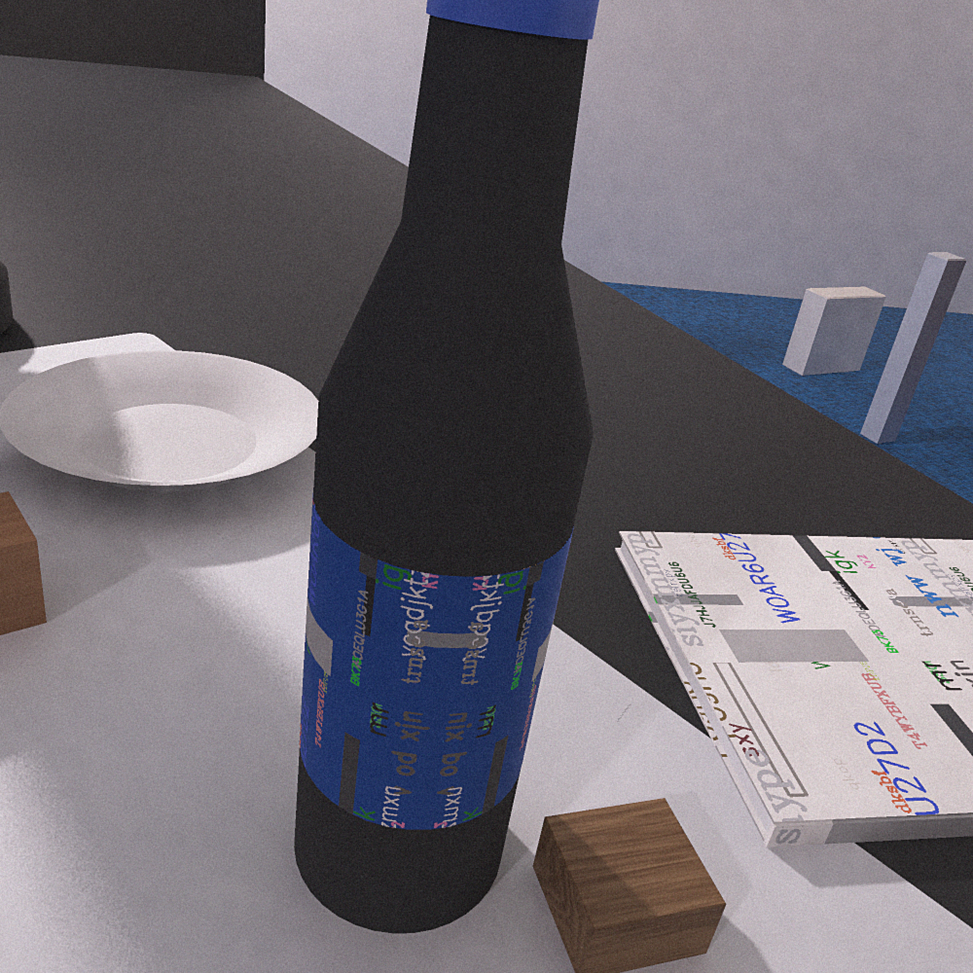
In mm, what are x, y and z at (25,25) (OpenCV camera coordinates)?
(-707, -707, 1424)

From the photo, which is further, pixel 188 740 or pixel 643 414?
pixel 643 414

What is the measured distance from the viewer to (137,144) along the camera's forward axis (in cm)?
101.8

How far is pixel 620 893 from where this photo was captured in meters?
0.239

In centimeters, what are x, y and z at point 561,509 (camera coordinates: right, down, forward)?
(1.6, 0.5, 19.4)

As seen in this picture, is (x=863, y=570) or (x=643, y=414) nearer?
(x=863, y=570)

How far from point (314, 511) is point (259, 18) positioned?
1.616 metres

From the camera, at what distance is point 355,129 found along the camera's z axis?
2.955 m

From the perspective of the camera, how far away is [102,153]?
0.960 m

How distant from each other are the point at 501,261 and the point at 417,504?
0.160ft

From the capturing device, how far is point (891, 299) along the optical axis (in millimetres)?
3584

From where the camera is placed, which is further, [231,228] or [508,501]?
[231,228]

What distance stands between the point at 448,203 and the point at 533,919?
0.625ft

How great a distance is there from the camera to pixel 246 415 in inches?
18.76

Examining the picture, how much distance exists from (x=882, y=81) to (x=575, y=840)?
351.2 centimetres

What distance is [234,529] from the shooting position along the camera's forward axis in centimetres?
39.6

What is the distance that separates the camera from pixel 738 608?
0.379m

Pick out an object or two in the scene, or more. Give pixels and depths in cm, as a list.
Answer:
- bottle [447,484]: 17.7 cm
